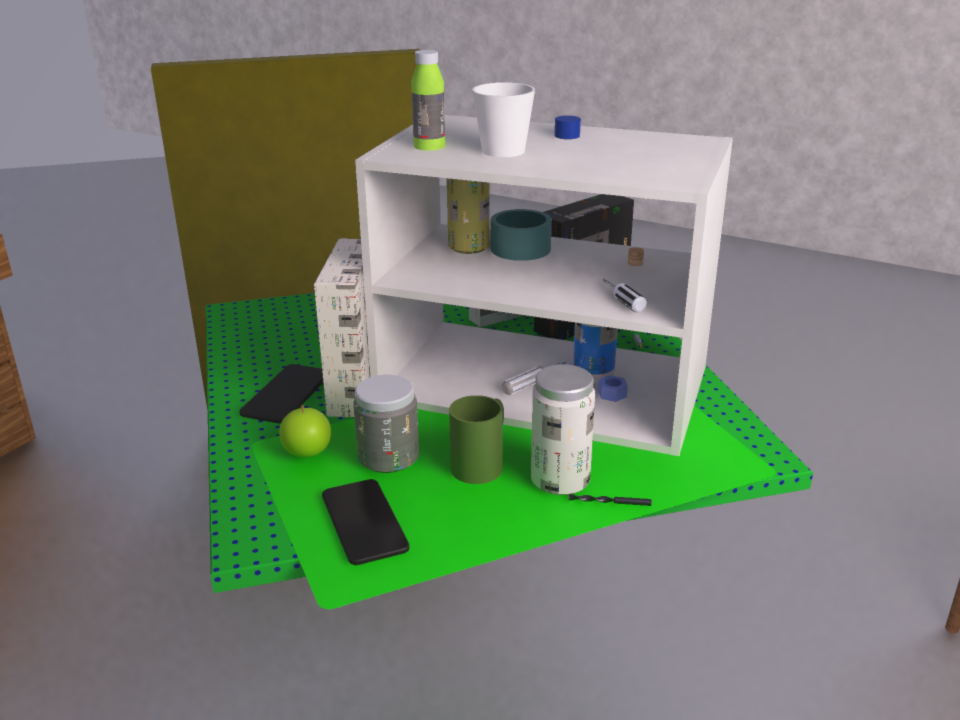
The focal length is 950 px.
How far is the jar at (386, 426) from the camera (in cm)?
125.4
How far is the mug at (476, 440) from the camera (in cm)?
124.1
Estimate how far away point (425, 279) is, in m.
1.35
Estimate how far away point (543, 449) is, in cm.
118.1
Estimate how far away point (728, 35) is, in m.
3.85
